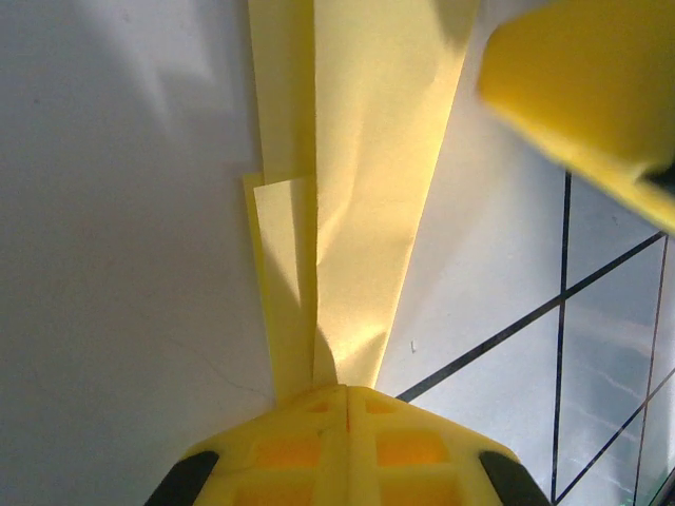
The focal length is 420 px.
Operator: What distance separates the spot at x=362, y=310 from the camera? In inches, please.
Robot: around 3.6 in
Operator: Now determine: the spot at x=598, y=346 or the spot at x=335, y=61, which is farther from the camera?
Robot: the spot at x=598, y=346
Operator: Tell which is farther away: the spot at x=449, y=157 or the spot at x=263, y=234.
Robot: the spot at x=449, y=157
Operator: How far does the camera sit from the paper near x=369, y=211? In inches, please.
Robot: around 3.5 in
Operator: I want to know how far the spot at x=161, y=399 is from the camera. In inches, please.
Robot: around 2.8 in
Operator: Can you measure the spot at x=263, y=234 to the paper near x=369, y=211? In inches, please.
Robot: around 1.0 in
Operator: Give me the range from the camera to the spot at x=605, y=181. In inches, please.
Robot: around 3.1 in
